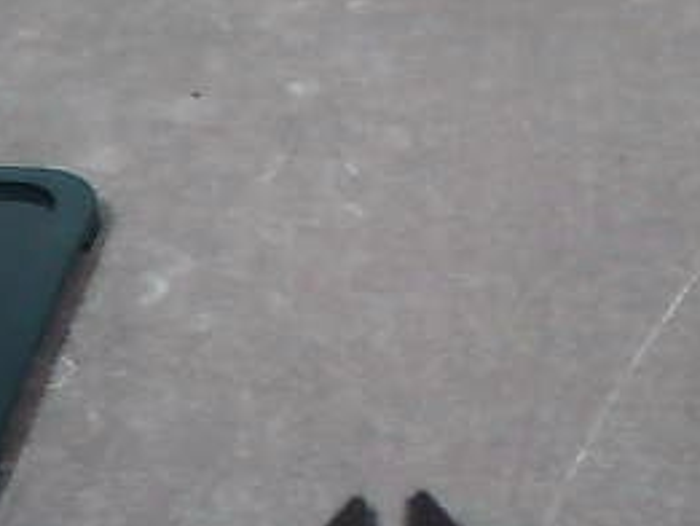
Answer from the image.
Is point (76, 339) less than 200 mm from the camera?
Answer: no
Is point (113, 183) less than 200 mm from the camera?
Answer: no
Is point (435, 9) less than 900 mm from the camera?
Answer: yes
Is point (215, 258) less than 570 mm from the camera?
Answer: yes
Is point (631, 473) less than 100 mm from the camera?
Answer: no
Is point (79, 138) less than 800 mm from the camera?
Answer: yes
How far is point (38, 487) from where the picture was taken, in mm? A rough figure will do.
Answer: Roughly 286 mm from the viewpoint.
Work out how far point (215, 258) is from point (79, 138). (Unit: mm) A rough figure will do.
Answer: Estimated: 92 mm.
